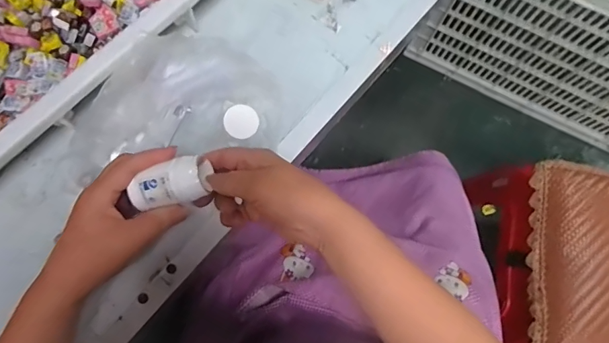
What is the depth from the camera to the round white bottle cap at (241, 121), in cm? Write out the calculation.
Opposite edges: (222, 121), (259, 121)
Actual size across the view ≈ 4.0 cm
Apparent size = 259 − 222 = 37 px
Focal length ≈ 410 px
Distance from the camera = focal length × actual size ÷ apparent size = 410 × 4.0 ÷ 37 = 44.3 cm
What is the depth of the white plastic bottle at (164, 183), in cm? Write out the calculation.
Opposite edges: (126, 188), (214, 173)
Actual size across the view ≈ 7.7 cm
Apparent size = √((214 − 126)² + (188 − 173)²) = 89 px
Distance from the camera = focal length × actual size ÷ apparent size = 410 × 7.7 ÷ 89 = 35.5 cm
